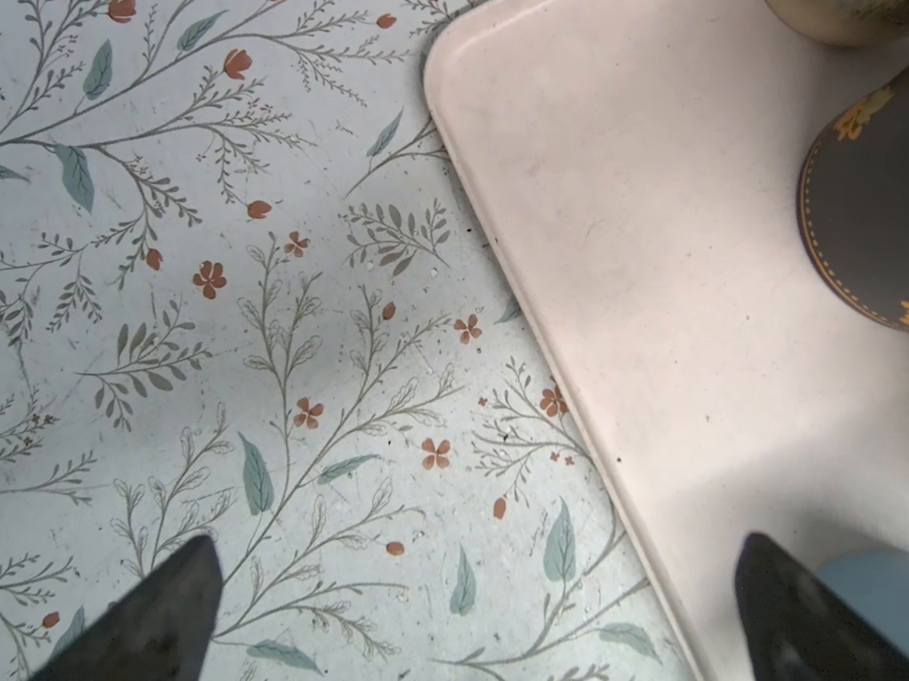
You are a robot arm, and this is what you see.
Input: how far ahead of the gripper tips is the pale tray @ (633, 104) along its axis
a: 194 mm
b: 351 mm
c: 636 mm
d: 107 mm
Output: a: 194 mm
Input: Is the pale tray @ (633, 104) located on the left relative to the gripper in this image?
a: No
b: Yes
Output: a: No
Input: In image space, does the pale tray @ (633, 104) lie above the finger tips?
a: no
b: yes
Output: b: yes
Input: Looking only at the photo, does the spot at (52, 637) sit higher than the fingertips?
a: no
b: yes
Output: a: no
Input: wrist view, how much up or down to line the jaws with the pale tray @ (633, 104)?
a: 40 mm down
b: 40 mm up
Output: b: 40 mm up
